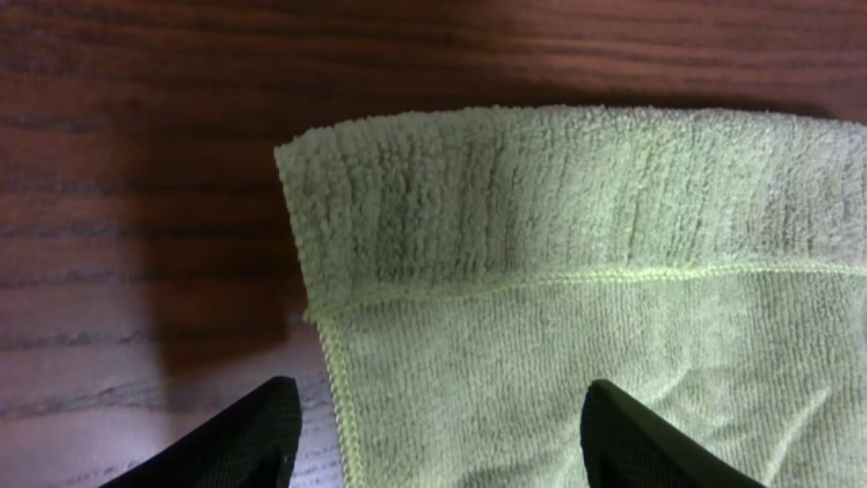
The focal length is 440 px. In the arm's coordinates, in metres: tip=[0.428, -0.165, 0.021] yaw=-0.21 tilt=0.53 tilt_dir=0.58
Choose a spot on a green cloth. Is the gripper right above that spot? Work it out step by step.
Green cloth: at (549, 248)
Going straight down, the gripper lands at: (396, 360)
Error right in the image: about 0.042 m
Error up in the image: about 0.030 m
Image right, in the arm's axes = (cos(yaw), sin(yaw)) = (cos(-0.21), sin(-0.21)) = (0.978, -0.208)
Image up, in the arm's axes = (-sin(yaw), cos(yaw)) = (0.208, 0.978)
Move = error right * image right + error up * image up = 0.042 * (0.978, -0.208) + 0.030 * (0.208, 0.978) = (0.047, 0.021) m
New position = tip + move = (0.428, -0.165) + (0.047, 0.021) = (0.475, -0.144) m
Distance to move = sqrt(0.047^2 + 0.021^2) = 0.051 m
Lined up (within 0.02 m)? 0.051 >= 0.02, so no
